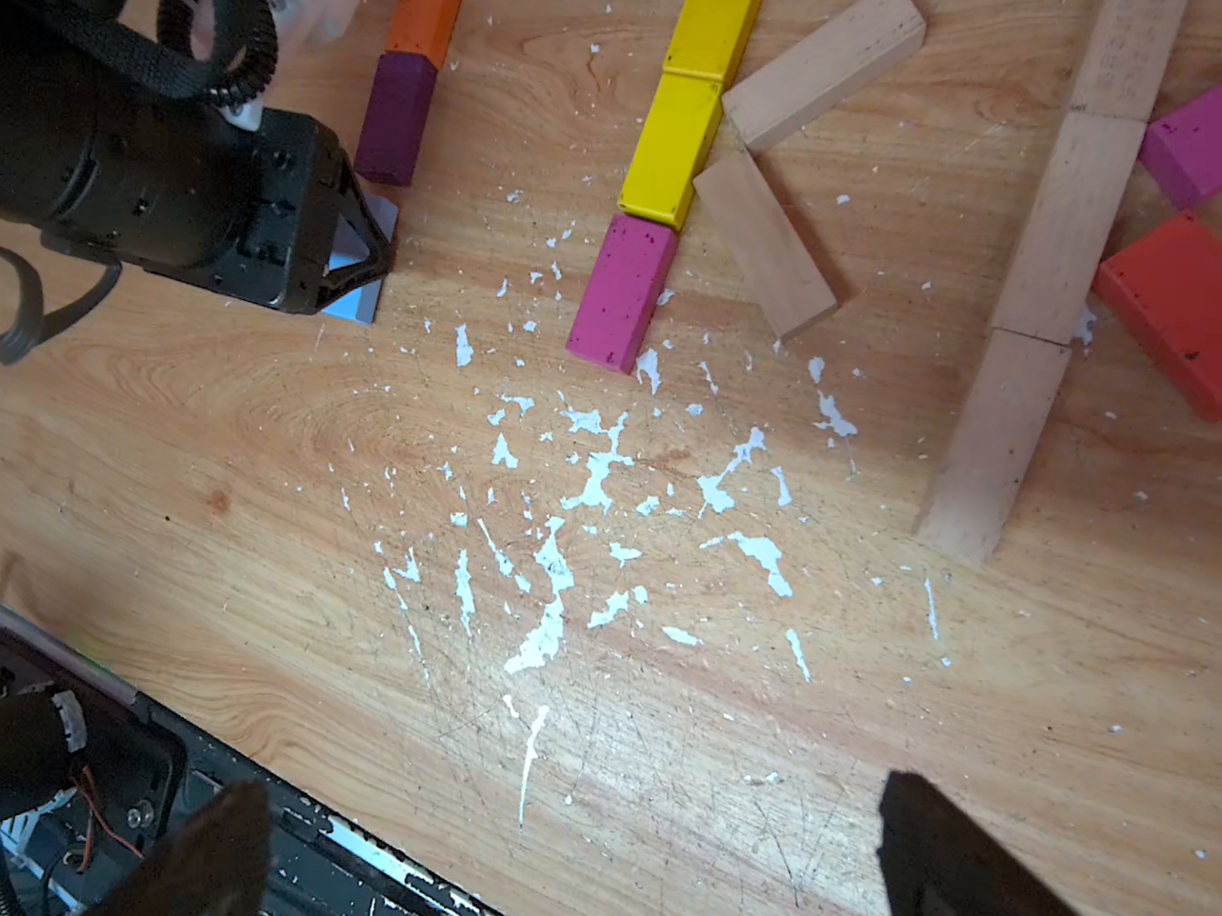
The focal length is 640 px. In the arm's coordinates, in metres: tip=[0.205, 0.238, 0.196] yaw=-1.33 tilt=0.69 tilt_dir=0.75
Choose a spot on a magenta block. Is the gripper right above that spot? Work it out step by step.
Magenta block: at (618, 305)
Where the gripper would land: (746, 639)
Offset right in the picture ≈ -0.050 m
Offset up in the picture ≈ 0.132 m
Picture right, in the arm's axes = (cos(yaw), sin(yaw)) = (cos(-1.33), sin(-1.33)) = (0.238, -0.971)
Picture up, in the arm's axes = (-sin(yaw), cos(yaw)) = (0.971, 0.238)
Move = offset right × picture right + offset up × picture up = -0.050 × (0.238, -0.971) + 0.132 × (0.971, 0.238) = (0.116, 0.080) m
Goal = tip + move = (0.205, 0.238) + (0.116, 0.080) = (0.321, 0.318) m
Distance to move = √(0.116² + 0.080²) = 0.141 m
Lined up (within 0.02 m)? 0.141 ≥ 0.02, so no
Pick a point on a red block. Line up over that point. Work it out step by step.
Red block: at (1202, 316)
Where the gripper would land: (746, 639)
Offset right in the picture ≈ 0.149 m
Offset up in the picture ≈ 0.107 m
Picture right, in the arm's axes = (cos(yaw), sin(yaw)) = (cos(-1.33), sin(-1.33)) = (0.238, -0.971)
Picture up, in the arm's axes = (-sin(yaw), cos(yaw)) = (0.971, 0.238)
Move = offset right × picture right + offset up × picture up = 0.149 × (0.238, -0.971) + 0.107 × (0.971, 0.238) = (0.139, -0.119) m
Goal = tip + move = (0.205, 0.238) + (0.139, -0.119) = (0.344, 0.119) m
Distance to move = √(0.139² + (-0.119)²) = 0.183 m
Lined up to begin with (within 0.02 m)? 0.183 ≥ 0.02, so no
